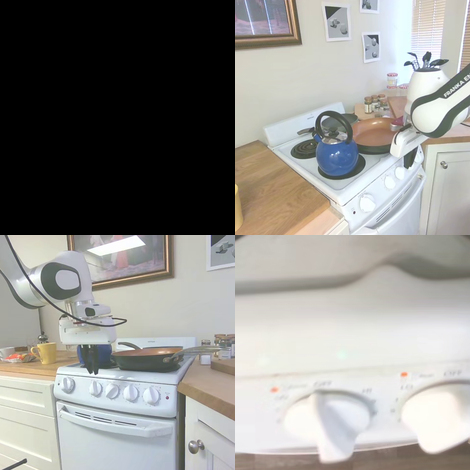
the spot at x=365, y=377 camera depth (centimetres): 20.0
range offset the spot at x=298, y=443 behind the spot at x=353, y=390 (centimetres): 4.2
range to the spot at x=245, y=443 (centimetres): 24.7
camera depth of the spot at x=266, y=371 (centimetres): 18.7
